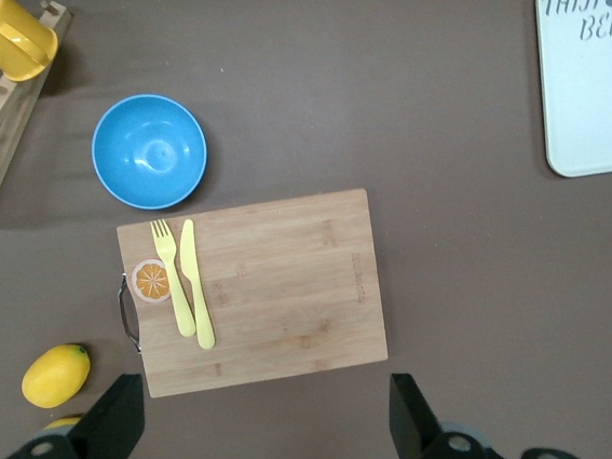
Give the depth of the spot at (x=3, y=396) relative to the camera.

22 inches.

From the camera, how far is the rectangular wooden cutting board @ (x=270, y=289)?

22 inches.

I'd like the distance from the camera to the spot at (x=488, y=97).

22 inches.

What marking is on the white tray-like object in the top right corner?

It has dark lettering printed on it.

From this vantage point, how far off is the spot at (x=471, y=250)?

23 inches.

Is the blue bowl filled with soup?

No, the blue bowl is empty.

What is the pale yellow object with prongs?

A fork

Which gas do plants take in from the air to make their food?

Plants take in carbon dioxide to make their food.

